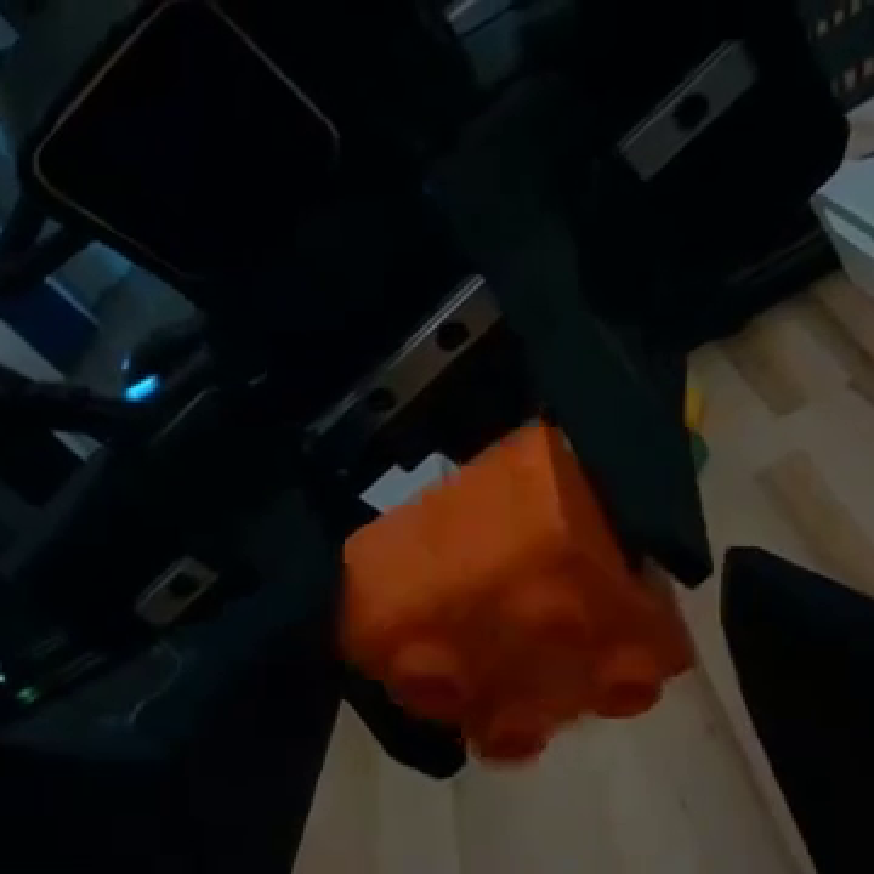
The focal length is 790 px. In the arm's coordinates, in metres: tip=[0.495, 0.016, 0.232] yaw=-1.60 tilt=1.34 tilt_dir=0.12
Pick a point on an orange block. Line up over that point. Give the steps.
Orange block: at (513, 632)
Spot straight below the gripper: (546, 574)
Offset right in the image ≈ 0.001 m
Offset up in the image ≈ -0.018 m
Image right, in the arm's axes = (cos(yaw), sin(yaw)) = (cos(-1.60), sin(-1.60)) = (-0.029, -1.000)
Image up, in the arm's axes = (-sin(yaw), cos(yaw)) = (1.000, -0.029)
Move = offset right · image right + offset up · image up = 0.001 · (-0.029, -1.000) + (-0.018) · (1.000, -0.029) = (-0.018, 0.000) m
Target = tip + move = (0.495, 0.016) + (-0.018, 0.000) = (0.477, 0.016) m
Length of the move = √((-0.018)² + 0.000²) = 0.018 m
Lined up already (within 0.02 m)? 0.018 < 0.02, so yes
